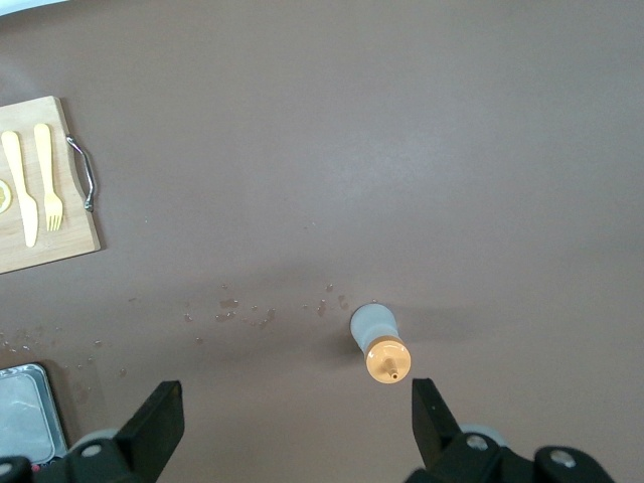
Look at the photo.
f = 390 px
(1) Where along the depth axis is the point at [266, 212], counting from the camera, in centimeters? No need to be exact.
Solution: Approximately 60 cm.
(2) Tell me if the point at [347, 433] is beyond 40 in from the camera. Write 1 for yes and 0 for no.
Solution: 0
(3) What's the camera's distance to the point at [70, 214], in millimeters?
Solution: I'd say 589 mm.
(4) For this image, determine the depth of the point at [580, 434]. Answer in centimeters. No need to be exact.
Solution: Roughly 63 cm.
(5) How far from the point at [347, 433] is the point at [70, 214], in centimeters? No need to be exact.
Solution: Looks like 55 cm.
